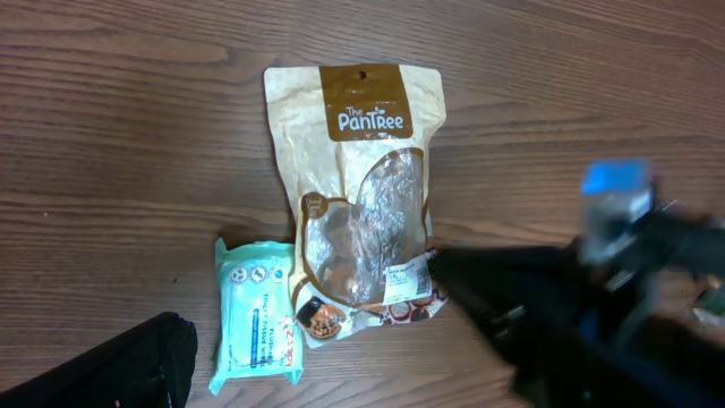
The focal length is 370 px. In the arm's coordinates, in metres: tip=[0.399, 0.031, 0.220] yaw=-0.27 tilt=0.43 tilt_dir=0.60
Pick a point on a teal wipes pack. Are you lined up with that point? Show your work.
Teal wipes pack: at (257, 312)
Going straight down, the gripper lands at: (286, 210)
Gap right in the image ≈ -0.025 m
Gap up in the image ≈ -0.078 m
Image right, in the arm's axes = (cos(yaw), sin(yaw)) = (cos(-0.27), sin(-0.27)) = (0.964, -0.267)
Image up, in the arm's axes = (-sin(yaw), cos(yaw)) = (0.267, 0.964)
Move = gap right · image right + gap up · image up = -0.025 · (0.964, -0.267) + (-0.078) · (0.267, 0.964) = (-0.045, -0.069) m
Target = tip + move = (0.399, 0.031) + (-0.045, -0.069) = (0.354, -0.038) m
Length of the move = √((-0.045)² + (-0.069)²) = 0.082 m
Lined up (within 0.02 m)? 0.082 ≥ 0.02, so no
